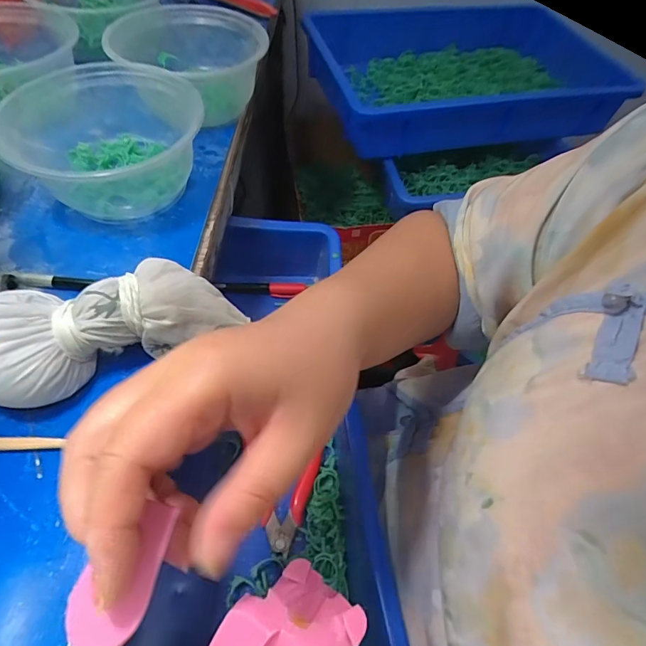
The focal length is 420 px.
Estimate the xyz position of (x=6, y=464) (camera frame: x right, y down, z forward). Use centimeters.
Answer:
(-16.2, 7.3, 21.6)

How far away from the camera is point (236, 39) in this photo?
1.351 feet

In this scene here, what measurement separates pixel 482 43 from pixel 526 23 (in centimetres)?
7.8

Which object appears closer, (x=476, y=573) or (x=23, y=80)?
(x=476, y=573)

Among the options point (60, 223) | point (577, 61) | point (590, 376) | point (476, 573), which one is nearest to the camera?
point (590, 376)

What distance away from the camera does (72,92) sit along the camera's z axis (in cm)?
33.7

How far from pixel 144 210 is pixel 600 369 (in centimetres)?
30.9

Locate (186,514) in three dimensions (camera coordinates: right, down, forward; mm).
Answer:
(-55, 77, 169)

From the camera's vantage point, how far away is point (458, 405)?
35.2 cm

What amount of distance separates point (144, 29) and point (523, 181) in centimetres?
36.9

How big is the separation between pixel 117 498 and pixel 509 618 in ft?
0.605

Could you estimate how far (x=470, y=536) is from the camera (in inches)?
8.61

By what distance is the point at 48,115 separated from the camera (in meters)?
0.347

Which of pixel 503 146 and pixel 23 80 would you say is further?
pixel 503 146

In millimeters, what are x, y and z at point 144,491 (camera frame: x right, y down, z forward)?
(-54, 51, 126)

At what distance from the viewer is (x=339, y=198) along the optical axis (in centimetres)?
75.0

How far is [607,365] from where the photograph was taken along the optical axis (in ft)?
0.597

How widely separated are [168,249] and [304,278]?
19.5cm

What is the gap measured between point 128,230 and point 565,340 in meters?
0.300

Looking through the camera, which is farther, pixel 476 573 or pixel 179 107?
pixel 179 107

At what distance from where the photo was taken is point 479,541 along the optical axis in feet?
0.698

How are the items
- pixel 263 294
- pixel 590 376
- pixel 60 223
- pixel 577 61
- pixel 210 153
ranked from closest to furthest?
pixel 590 376, pixel 60 223, pixel 210 153, pixel 263 294, pixel 577 61

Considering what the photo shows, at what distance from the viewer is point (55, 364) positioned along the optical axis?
0.714ft
